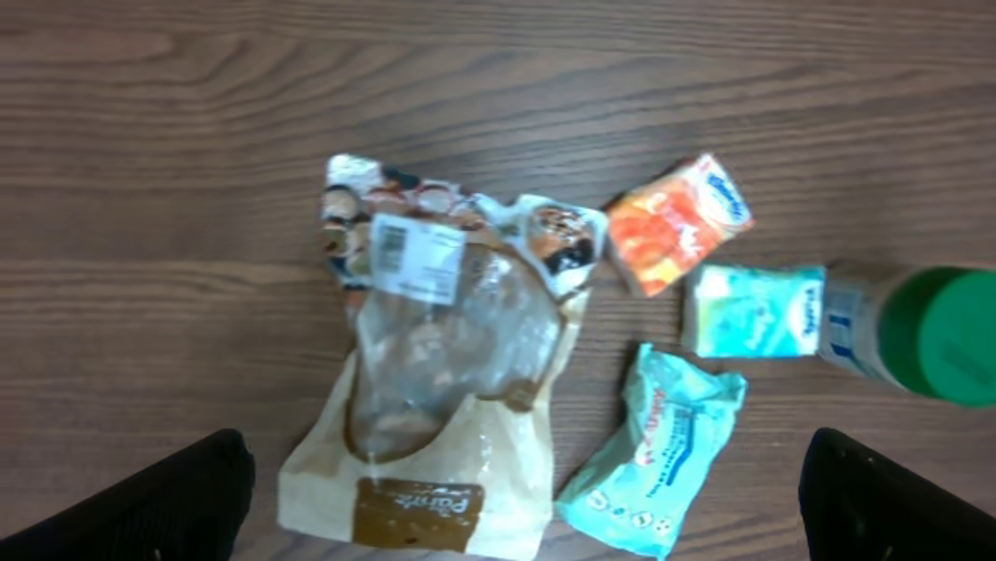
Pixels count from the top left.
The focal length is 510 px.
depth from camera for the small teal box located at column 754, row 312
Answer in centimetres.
28
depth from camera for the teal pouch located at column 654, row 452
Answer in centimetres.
27
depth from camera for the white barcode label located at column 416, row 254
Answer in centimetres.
26
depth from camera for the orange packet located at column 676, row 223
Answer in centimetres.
27
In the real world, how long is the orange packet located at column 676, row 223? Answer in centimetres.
8
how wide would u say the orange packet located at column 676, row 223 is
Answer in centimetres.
5
